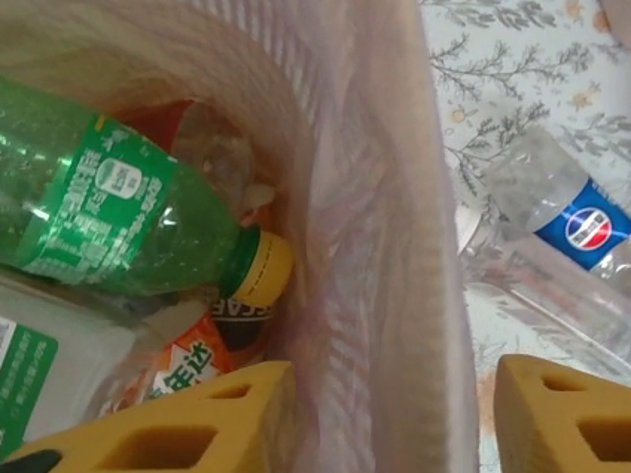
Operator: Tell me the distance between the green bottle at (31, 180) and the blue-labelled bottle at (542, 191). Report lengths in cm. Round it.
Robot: About 27cm.
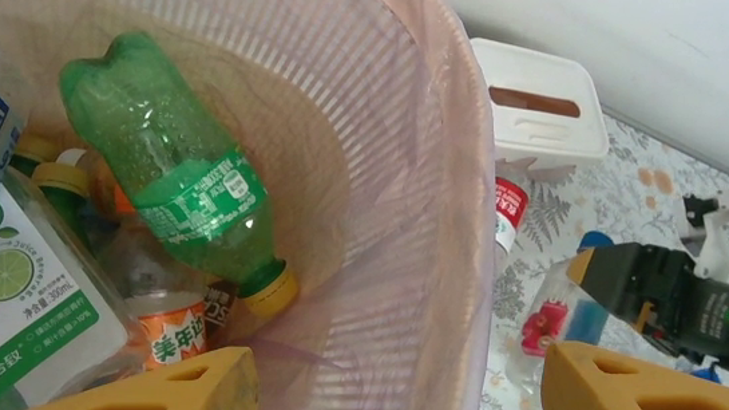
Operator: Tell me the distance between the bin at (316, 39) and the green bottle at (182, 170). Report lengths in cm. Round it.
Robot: About 9cm.
